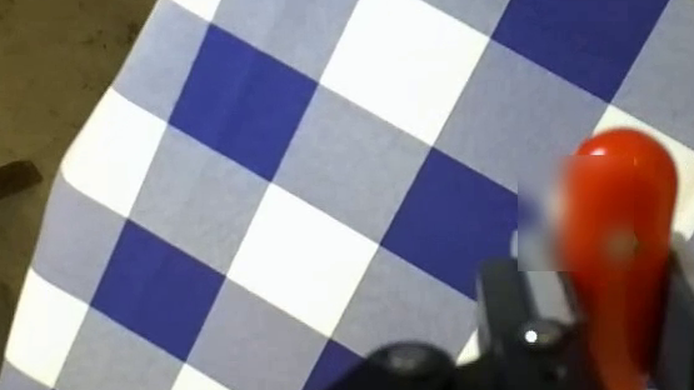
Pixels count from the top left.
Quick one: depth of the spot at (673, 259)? 6.1 inches.
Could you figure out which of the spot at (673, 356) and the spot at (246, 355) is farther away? The spot at (246, 355).
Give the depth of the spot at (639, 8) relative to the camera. 11.0 inches.
